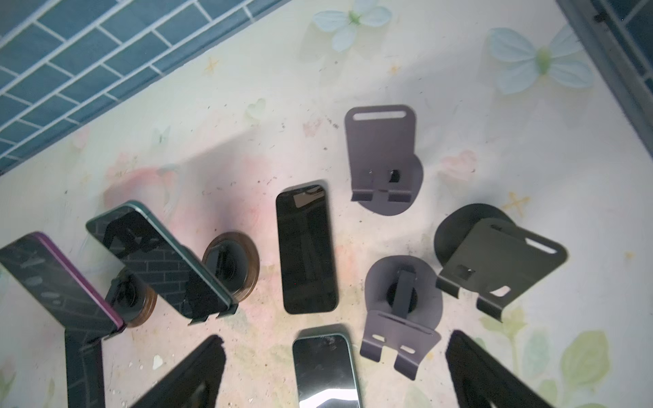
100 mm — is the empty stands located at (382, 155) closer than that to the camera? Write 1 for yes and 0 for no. 0
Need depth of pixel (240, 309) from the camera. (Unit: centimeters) Approx. 31.4 cm
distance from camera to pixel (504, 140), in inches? Approx. 10.1 in
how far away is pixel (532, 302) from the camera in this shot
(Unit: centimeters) Approx. 22.7 cm
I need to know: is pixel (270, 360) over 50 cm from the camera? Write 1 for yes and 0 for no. 0
